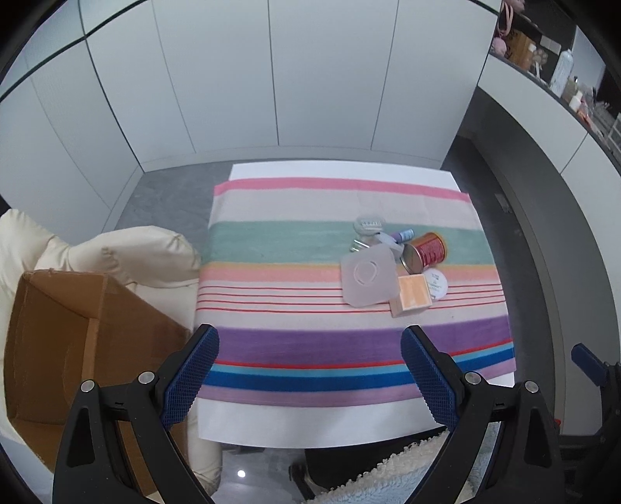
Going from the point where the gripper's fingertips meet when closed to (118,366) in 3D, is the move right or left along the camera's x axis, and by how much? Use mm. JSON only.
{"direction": "left", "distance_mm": 198}

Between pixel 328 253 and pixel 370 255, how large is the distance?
80 millimetres

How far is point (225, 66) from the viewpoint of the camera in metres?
0.692

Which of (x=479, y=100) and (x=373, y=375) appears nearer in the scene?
(x=373, y=375)

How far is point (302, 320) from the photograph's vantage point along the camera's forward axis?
1.116ft

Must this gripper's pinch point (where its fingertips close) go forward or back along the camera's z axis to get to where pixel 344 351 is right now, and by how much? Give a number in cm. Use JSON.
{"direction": "forward", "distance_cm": 19.0}

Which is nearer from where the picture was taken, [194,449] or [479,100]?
[194,449]

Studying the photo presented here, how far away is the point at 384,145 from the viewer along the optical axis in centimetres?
106.8

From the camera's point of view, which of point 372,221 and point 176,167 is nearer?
point 372,221

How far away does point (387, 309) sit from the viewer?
349mm

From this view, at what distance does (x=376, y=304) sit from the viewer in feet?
1.159

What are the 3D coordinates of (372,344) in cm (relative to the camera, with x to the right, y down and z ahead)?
(9.3, 12.0, 32.4)

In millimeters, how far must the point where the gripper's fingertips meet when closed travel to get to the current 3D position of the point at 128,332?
216

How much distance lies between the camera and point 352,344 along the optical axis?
12.77 inches

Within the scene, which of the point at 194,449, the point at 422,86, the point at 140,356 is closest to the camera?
the point at 140,356

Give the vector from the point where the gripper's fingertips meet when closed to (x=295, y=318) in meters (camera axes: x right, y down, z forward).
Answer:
(-0.020, 0.047, 0.211)

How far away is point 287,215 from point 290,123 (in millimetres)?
794

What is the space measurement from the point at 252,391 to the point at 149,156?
4.653 feet

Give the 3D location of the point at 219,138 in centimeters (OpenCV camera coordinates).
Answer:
(-45.8, -62.9, 103.4)

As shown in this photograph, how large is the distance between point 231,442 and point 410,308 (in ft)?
1.047

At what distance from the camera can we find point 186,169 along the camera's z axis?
3.794 feet

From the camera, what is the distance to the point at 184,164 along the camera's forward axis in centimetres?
116.7

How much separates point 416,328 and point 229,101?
44.93 inches

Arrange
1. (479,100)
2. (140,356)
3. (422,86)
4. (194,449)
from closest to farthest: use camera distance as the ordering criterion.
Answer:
1. (140,356)
2. (194,449)
3. (422,86)
4. (479,100)

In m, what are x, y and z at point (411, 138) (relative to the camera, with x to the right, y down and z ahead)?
(0.517, -0.624, 1.001)

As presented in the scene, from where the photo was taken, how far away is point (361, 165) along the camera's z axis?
500 mm

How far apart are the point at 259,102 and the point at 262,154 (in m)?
0.309
